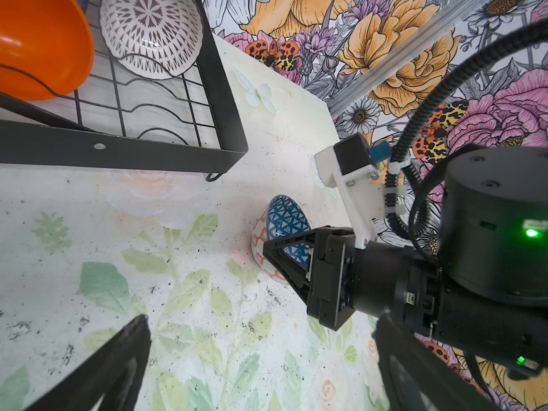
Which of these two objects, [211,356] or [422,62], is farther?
[422,62]

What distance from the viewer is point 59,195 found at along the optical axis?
200mm

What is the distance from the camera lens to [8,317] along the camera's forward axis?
0.157m

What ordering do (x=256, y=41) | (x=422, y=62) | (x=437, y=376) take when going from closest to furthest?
(x=437, y=376), (x=256, y=41), (x=422, y=62)

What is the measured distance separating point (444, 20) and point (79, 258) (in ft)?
2.875

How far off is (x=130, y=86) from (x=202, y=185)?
138mm

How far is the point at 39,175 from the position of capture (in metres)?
0.195

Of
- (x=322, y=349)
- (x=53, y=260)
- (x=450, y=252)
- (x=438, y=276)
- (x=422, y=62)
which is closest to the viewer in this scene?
(x=450, y=252)

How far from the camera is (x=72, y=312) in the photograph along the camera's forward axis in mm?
181

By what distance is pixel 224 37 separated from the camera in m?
0.502

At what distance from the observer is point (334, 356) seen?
1.199 feet

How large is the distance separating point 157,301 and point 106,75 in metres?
0.239

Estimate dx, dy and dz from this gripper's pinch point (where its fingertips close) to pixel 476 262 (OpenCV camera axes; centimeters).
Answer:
(10.5, -2.1, 2.3)

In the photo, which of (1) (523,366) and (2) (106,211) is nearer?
(1) (523,366)

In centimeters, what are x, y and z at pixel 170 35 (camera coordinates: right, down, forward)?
(-14.3, -21.9, 30.5)

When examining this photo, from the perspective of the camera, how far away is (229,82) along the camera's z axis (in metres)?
0.441

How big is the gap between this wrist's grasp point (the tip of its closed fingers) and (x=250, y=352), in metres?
0.211

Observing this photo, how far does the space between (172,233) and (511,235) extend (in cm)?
26.9

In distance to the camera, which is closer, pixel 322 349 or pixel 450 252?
pixel 450 252

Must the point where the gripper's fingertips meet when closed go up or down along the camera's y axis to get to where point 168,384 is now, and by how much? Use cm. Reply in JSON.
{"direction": "down", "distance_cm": 10.3}

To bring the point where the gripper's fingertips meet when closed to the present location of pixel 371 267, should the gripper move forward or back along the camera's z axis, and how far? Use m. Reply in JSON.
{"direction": "forward", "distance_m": 0.087}

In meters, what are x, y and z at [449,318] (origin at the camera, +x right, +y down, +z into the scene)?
(0.110, 0.066, 0.151)

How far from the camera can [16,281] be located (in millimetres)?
166

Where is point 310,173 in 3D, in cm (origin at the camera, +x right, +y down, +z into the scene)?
(8.0, -6.9, 52.4)

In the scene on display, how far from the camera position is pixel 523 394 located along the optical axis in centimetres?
50.8

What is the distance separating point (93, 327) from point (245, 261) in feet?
0.558

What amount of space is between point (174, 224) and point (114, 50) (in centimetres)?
20.7
